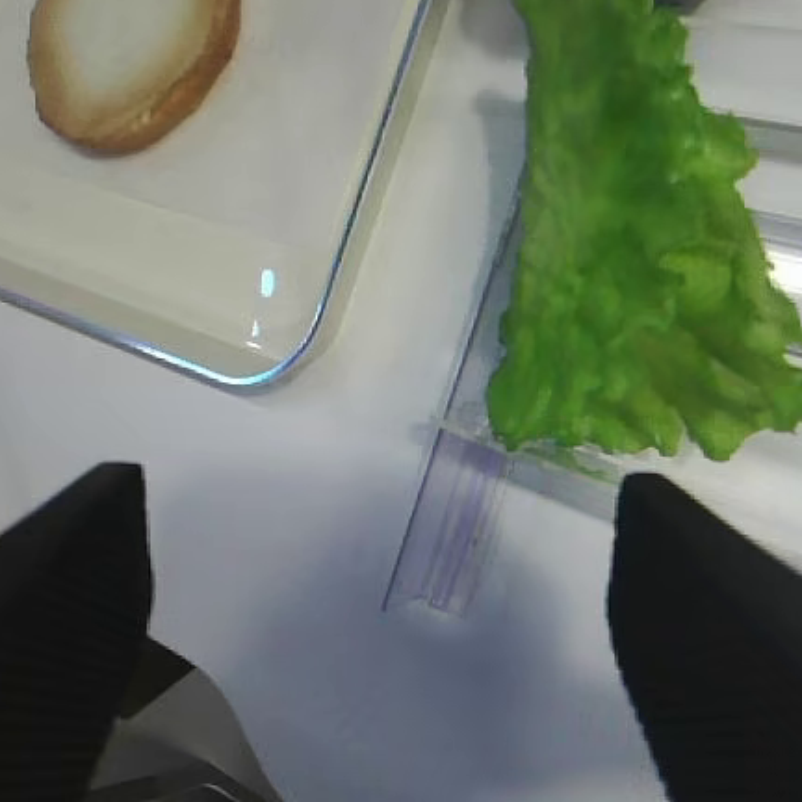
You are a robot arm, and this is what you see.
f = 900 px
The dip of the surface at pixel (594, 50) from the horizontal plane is 53°.
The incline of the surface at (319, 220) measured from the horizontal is 1°.
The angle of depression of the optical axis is 64°.
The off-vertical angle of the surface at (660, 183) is 36°.
